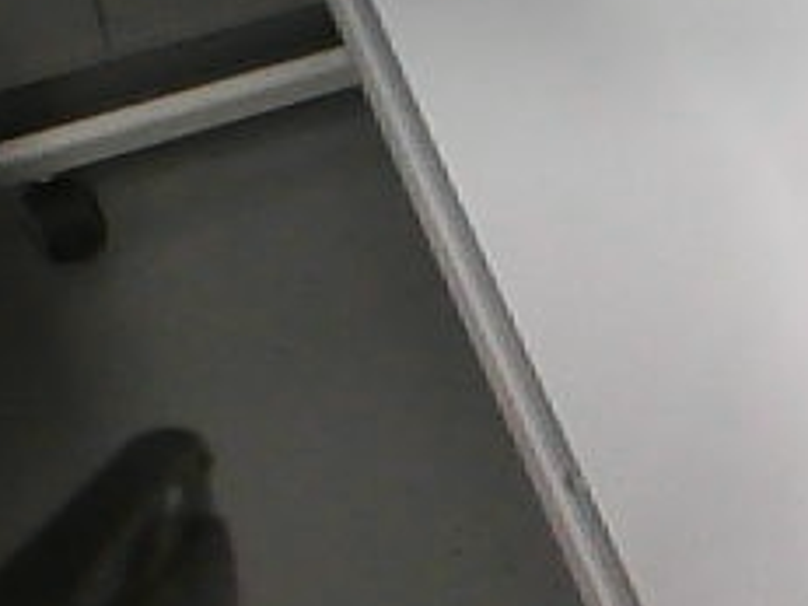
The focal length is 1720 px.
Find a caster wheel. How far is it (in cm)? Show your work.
Pixel: (68, 225)
Edges: (53, 179), (80, 262)
Size in pixels = √((80 - 53)² + (262 - 179)²) = 87 px
Actual size ≈ 6.7 cm
Distance = focal length · actual size / size in pixels = 1720 · 6.7 / 87 = 132.5 cm
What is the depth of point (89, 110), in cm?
132.2
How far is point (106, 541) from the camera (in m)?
0.093
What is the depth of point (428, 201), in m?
0.528
